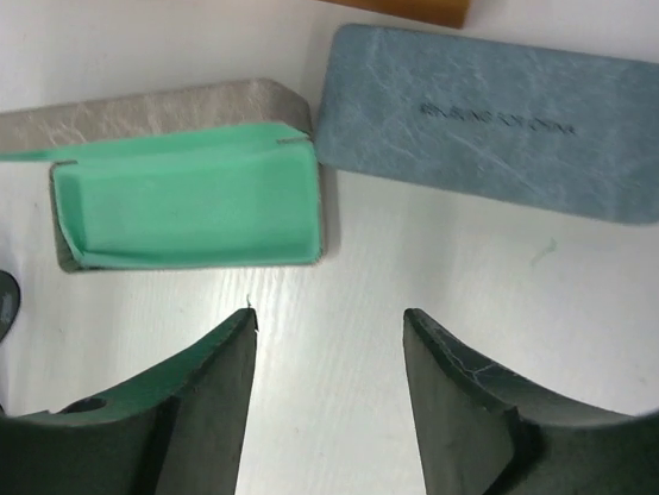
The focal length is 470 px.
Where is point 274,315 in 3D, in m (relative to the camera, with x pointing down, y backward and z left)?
(0.040, -0.268, 0.032)

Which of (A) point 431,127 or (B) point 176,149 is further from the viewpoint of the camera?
(B) point 176,149

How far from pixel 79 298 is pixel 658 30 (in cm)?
34.8

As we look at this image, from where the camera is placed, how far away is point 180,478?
0.076 m

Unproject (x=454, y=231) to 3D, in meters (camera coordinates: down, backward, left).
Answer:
(-0.008, -0.244, -0.066)

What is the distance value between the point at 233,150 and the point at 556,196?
0.163 meters

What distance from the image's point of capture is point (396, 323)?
25.4 centimetres

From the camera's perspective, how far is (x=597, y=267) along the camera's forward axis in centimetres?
23.2

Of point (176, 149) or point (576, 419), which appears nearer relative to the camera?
point (576, 419)

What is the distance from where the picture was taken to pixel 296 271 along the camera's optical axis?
263 millimetres

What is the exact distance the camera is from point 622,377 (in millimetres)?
234

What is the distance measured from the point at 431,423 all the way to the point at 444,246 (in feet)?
0.482

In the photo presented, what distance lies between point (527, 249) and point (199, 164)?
0.184m

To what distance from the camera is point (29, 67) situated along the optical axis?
282 millimetres

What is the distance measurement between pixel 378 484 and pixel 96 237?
0.225 meters

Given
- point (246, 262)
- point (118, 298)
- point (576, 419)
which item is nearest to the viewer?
point (576, 419)

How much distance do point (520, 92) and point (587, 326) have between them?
0.408 feet

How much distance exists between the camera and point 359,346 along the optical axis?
26.0 centimetres

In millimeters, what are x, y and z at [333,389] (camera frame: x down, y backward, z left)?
(82, -266, -2)

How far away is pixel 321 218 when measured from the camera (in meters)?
0.251

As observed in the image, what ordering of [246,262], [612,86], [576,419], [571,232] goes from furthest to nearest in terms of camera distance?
[246,262], [571,232], [612,86], [576,419]

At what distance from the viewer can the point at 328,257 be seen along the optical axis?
25.8cm
